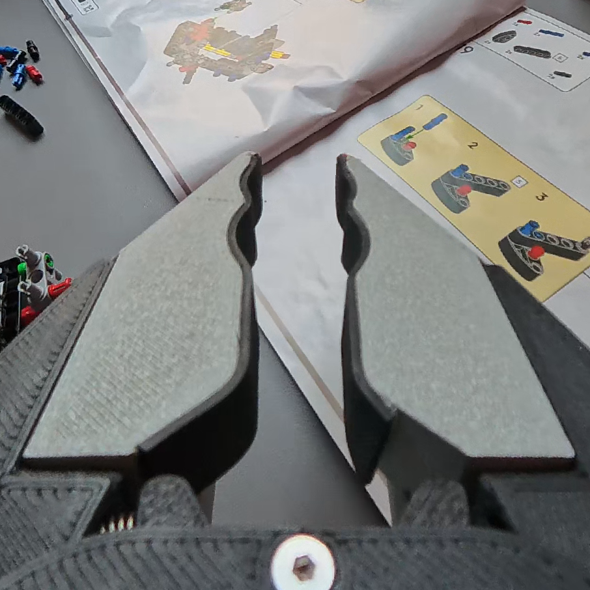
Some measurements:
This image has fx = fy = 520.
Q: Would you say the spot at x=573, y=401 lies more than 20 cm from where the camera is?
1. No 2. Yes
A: 1
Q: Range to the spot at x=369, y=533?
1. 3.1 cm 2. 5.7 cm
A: 2
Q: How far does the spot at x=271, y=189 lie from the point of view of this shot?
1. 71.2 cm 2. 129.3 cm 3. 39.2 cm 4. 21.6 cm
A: 4
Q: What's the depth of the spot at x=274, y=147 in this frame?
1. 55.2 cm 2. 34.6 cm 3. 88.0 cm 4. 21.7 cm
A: 4
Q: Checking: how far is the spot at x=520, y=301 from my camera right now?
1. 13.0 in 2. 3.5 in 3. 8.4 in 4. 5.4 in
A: 2
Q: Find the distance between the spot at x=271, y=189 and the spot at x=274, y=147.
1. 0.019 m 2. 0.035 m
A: 1
